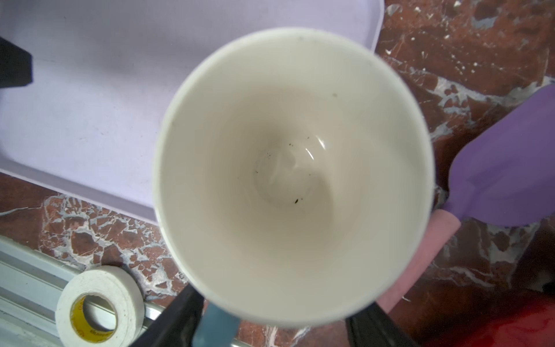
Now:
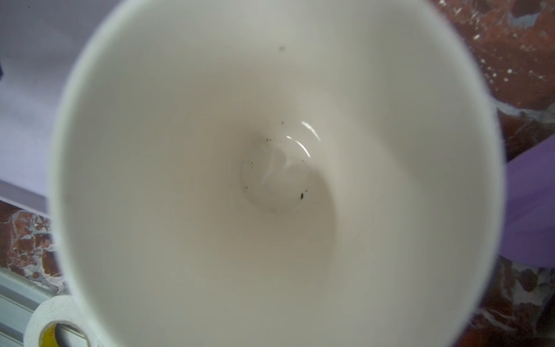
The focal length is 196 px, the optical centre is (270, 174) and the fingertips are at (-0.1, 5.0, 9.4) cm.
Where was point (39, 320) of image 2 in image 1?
[70, 294]
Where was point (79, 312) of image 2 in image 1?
[107, 284]
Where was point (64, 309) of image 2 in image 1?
[94, 282]
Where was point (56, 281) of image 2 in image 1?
[83, 260]
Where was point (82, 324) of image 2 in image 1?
[110, 295]
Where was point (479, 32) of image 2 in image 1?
[449, 33]
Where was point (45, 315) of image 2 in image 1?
[76, 288]
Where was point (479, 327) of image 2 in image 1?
[462, 284]
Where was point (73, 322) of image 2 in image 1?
[102, 293]
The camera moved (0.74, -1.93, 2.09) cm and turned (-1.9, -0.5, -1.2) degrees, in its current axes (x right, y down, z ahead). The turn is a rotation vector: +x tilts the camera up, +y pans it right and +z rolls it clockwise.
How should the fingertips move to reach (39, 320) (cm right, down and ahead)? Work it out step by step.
Same point in image 1: (70, 294)
Lens distortion: small
With the camera's turn undone = (70, 294) rotated by (1.9, 0.5, 1.2) degrees = (75, 280)
Shift in y = 280 - 320 = -40 px
Pixels from centre = 280 - 174 = 106 px
Depth = (focal length * move down - pixels from centre * move ahead) / shift = (196 * (-1.93) - 106 * 2.09) / (-40) = (-378.28 - 221.54) / (-40) = -599.82 / (-40) = 15.0 cm
Right of the camera: about -17.8 cm
Down from the camera: about 10.5 cm
From the fingertips = (right, down, depth) - fingertips = (-17.8, 10.5, 15.0) - (-0.1, 5.0, 9.4) = (-17.7, 5.5, 5.6) cm
Is that point where the fingertips would close? no
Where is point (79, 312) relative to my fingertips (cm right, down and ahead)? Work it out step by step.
Same point in image 1: (107, 284)
Lens distortion: small
With the camera's turn undone = (107, 284) rotated by (1.9, 0.5, 1.2) degrees = (111, 272)
Shift in y = 272 - 312 = -40 px
Pixels from centre = 272 - 174 = 98 px
Depth = (focal length * move down - pixels from centre * move ahead) / shift = (196 * (-1.93) - 98 * 2.09) / (-40) = (-378.28 - 204.82) / (-40) = -583.1 / (-40) = 14.6 cm
Right of the camera: about -14.3 cm
Down from the camera: about 9.6 cm
From the fingertips = (right, down, depth) - fingertips = (-14.3, 9.6, 14.6) - (-0.1, 5.0, 9.4) = (-14.2, 4.6, 5.2) cm
Is that point where the fingertips would close? no
